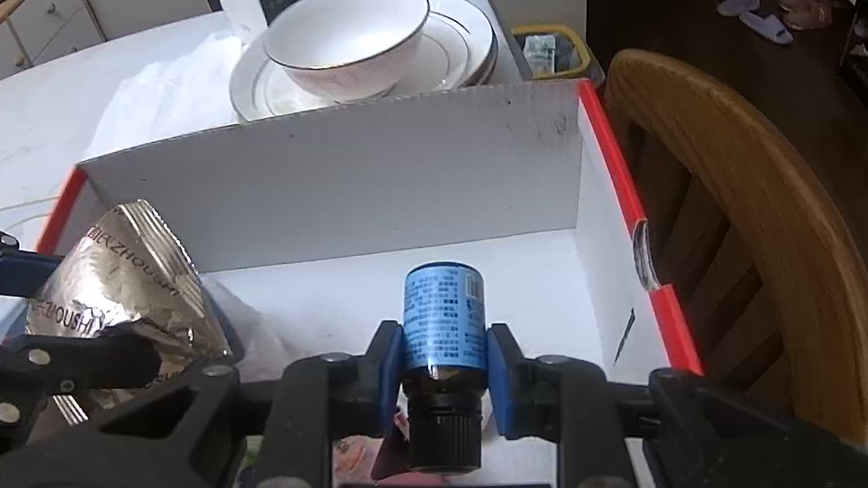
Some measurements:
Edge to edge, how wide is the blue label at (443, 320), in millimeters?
22 mm
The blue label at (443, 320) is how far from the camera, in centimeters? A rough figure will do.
14 cm
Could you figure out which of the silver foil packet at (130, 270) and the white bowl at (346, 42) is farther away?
the white bowl
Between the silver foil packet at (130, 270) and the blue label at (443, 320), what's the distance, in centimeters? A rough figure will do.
11 cm
